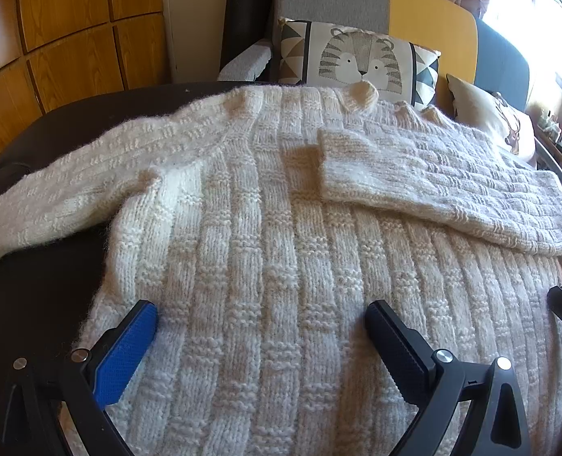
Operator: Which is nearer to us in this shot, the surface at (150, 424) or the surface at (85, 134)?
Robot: The surface at (150, 424)
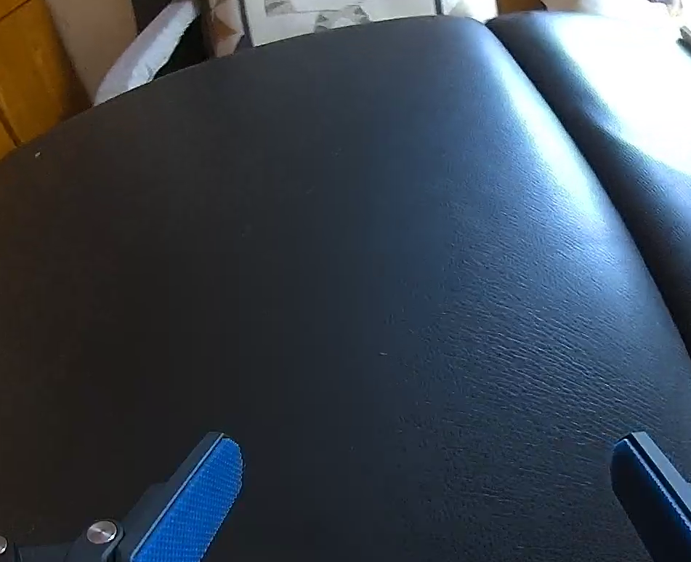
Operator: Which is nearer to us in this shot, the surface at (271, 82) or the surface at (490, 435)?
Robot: The surface at (490, 435)
